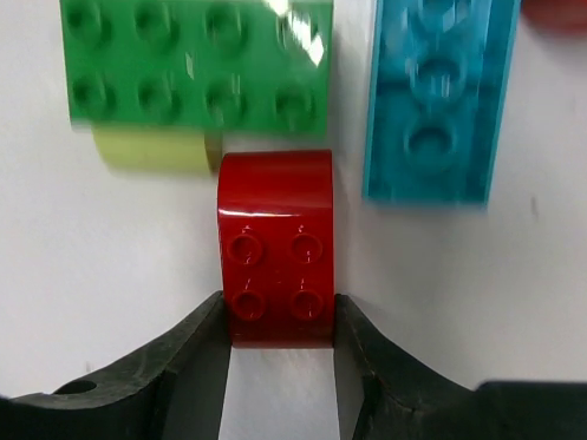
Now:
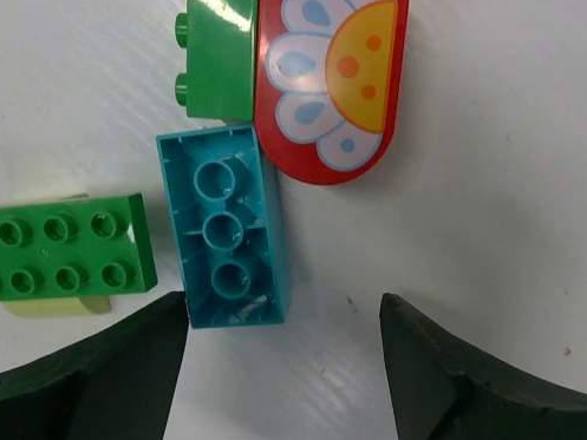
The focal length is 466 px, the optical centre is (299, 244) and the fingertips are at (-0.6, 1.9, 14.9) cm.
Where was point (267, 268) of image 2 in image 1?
[484, 141]
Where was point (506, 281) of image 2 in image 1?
out of view
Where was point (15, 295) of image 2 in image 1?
[138, 118]
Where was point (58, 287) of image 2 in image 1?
[205, 114]
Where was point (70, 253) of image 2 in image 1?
[230, 67]
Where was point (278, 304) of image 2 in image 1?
[485, 190]
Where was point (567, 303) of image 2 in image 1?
out of view
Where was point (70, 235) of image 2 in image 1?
[241, 40]
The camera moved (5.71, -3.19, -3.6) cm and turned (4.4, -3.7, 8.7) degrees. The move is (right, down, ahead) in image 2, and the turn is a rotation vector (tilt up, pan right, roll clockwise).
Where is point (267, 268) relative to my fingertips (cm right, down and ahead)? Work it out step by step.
In image 1: (484, 141)
Lens distortion: small
Corrected for the turn = (484, 141) rotated by (-4.4, 3.7, -8.7) degrees = (501, 146)
Parallax in x = 501 − 267 = 234 px
Pixels from centre = 501 − 299 = 202 px
Depth = (focal length × move right − pixels from centre × move ahead) ÷ parallax = (466 × 5.71 − 202 × (-3.6)) ÷ 234 = (2660.86 − (-727.2)) ÷ 234 = 3388.06 ÷ 234 = 14.5 cm
Right of the camera = (x − centre x) × depth ÷ focal length = (267 − 299) × 14.5 ÷ 466 = -1.0 cm
Down from the camera = (y − centre y) × depth ÷ focal length = (268 − 244) × 14.5 ÷ 466 = 0.7 cm
From the fingertips = (right, down, depth) − fingertips = (-1.0, 0.7, 14.5) − (-0.6, 1.9, 14.9) = (-0.4, -1.2, -0.4) cm
Would the fingertips close on that exact spot? maybe
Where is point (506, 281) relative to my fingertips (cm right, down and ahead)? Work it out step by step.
In image 1: out of view, so can't triangulate
Depth ≈ 15.7 cm
Right of the camera = (x − centre x) × depth ÷ focal length = (506 − 299) × 15.7 ÷ 466 = 7.0 cm
Down from the camera = (y − centre y) × depth ÷ focal length = (281 − 244) × 15.7 ÷ 466 = 1.2 cm
From the fingertips = (right, down, depth) − fingertips = (7.0, 1.2, 15.7) − (-0.6, 1.9, 14.9) = (7.6, -0.7, 0.8) cm
Would the fingertips close on that exact spot? no
